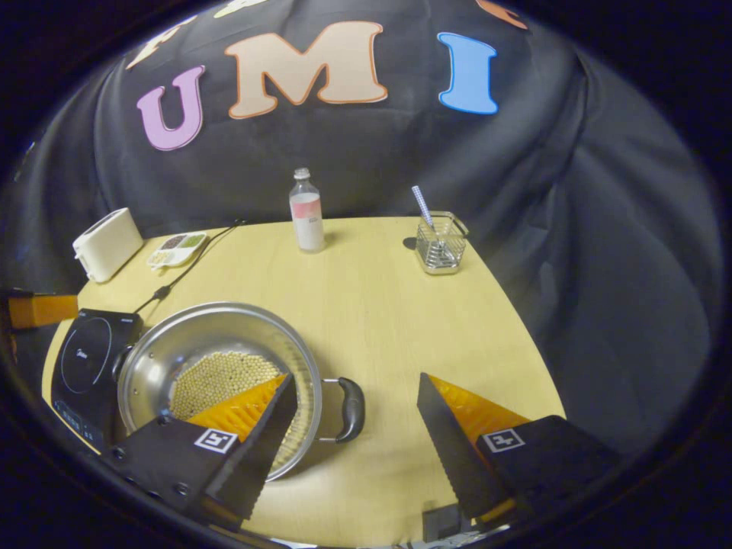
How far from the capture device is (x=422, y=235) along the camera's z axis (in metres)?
0.466

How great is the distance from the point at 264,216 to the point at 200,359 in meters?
0.497

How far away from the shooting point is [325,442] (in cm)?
20.9

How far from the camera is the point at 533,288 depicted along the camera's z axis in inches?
29.67

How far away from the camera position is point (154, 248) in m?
0.563

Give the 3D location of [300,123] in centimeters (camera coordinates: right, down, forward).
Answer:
(-15.0, -40.5, 46.4)

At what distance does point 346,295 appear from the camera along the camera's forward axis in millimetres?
413

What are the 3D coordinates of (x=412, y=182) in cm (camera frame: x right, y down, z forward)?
(12.4, -27.4, 59.9)

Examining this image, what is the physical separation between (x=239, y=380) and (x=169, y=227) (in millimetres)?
705

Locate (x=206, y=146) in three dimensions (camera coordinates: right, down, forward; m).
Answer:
(-0.417, -0.391, 0.462)

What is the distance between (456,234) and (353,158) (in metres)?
0.340

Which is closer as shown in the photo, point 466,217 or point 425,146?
point 425,146

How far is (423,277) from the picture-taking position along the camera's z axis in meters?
0.451

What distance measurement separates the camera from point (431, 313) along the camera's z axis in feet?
1.235

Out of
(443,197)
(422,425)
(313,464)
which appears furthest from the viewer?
(443,197)

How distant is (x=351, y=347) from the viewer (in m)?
0.325

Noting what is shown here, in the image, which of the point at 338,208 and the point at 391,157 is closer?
the point at 391,157

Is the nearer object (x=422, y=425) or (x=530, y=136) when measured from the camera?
(x=422, y=425)

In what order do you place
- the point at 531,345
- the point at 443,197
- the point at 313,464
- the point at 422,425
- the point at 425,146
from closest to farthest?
the point at 313,464
the point at 422,425
the point at 531,345
the point at 425,146
the point at 443,197

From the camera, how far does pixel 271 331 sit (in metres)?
0.273

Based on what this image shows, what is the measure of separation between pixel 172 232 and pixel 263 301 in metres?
0.586

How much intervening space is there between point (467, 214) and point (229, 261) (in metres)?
0.649

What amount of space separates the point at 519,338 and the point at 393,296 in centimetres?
22.7
